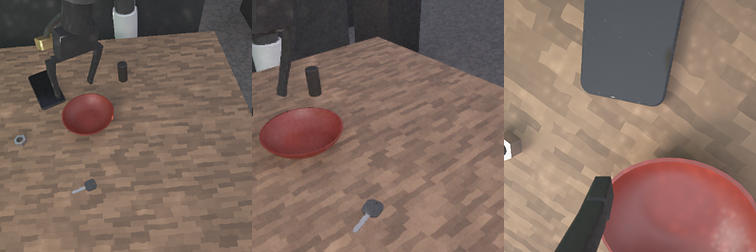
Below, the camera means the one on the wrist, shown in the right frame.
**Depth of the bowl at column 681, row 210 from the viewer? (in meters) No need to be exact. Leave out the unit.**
0.18

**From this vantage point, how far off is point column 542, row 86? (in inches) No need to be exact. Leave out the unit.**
7

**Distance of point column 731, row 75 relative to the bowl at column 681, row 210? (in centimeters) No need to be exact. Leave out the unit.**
13

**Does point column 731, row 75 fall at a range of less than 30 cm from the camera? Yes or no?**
Yes

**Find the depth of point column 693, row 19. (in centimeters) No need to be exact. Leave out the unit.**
13

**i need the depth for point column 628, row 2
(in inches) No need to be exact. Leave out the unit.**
5

